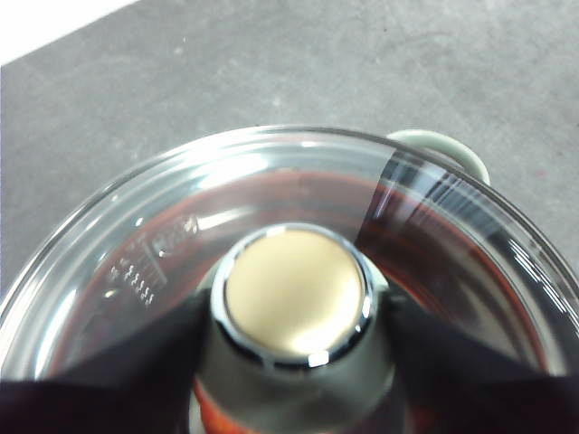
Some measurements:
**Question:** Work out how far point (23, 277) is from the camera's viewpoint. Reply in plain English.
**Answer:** 184 mm.

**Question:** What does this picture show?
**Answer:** A close view from above of a clear glass lid with a round knob, on a reddish pot or pan resting on a grey surface, with blurry dark gripper fingers at the knob.

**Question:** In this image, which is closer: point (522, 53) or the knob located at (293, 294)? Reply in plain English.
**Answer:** The knob located at (293, 294) is closest.

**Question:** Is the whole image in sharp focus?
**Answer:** No, the dark shapes near the bottom are blurry, while the lid's rim and the grey surface are clearer.

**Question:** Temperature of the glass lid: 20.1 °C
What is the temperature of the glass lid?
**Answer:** 20.1 °C

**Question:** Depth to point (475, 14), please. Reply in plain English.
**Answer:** 522 mm.

